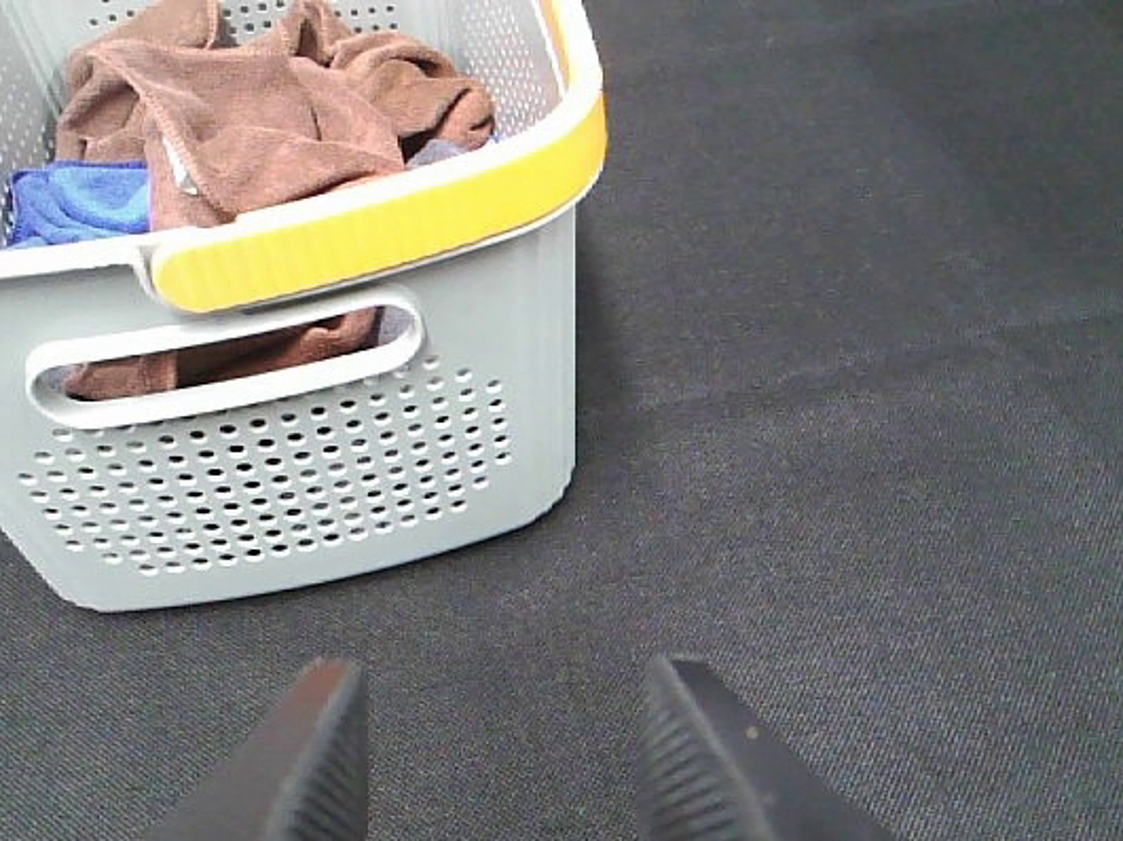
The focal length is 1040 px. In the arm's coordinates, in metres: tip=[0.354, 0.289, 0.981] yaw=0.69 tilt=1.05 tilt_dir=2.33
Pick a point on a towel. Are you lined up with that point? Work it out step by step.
Towel: pixel (259, 117)
Where the gripper would land, going straight down: below the picture
Gap right in the picture ≈ -0.132 m
Gap up in the picture ≈ 0.395 m
Picture right, in the arm's axes = (cos(yaw), sin(yaw)) = (cos(0.69), sin(0.69)) = (0.771, 0.637)
Picture up, in the arm's axes = (-sin(yaw), cos(yaw)) = (-0.637, 0.771)
Move = gap right * picture right + gap up * picture up = -0.132 * (0.771, 0.637) + 0.395 * (-0.637, 0.771) = (-0.353, 0.220) m
New position = tip + move = (0.354, 0.289) + (-0.353, 0.220) = (0.001, 0.509) m
Length of the move = sqrt((-0.353)^2 + 0.220^2) = 0.416 m
Lined up (within 0.02 m)? 0.416 >= 0.02, so no
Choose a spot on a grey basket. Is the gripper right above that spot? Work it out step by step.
Grey basket: pixel (292, 476)
Where the gripper would land, going straight down: below the picture
Gap right in the picture ≈ -0.088 m
Gap up in the picture ≈ 0.178 m
Picture right, in the arm's axes = (cos(yaw), sin(yaw)) = (cos(0.69), sin(0.69)) = (0.771, 0.637)
Picture up, in the arm's axes = (-sin(yaw), cos(yaw)) = (-0.637, 0.771)
Move = gap right * picture right + gap up * picture up = -0.088 * (0.771, 0.637) + 0.178 * (-0.637, 0.771) = (-0.181, 0.081) m
New position = tip + move = (0.354, 0.289) + (-0.181, 0.081) = (0.173, 0.370) m
Length of the move = sqrt((-0.181)^2 + 0.081^2) = 0.198 m
Lined up (within 0.02 m)? 0.198 >= 0.02, so no
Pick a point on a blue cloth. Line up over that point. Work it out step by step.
Blue cloth: pixel (75, 201)
Where the gripper would land, going straight down: below the picture
Gap right in the picture ≈ -0.215 m
Gap up in the picture ≈ 0.351 m
Picture right, in the arm's axes = (cos(yaw), sin(yaw)) = (cos(0.69), sin(0.69)) = (0.771, 0.637)
Picture up, in the arm's axes = (-sin(yaw), cos(yaw)) = (-0.637, 0.771)
Move = gap right * picture right + gap up * picture up = -0.215 * (0.771, 0.637) + 0.351 * (-0.637, 0.771) = (-0.389, 0.134) m
New position = tip + move = (0.354, 0.289) + (-0.389, 0.134) = (-0.035, 0.423) m
Length of the move = sqrt((-0.389)^2 + 0.134^2) = 0.411 m
Already lined up (within 0.02 m)? 0.411 >= 0.02, so no
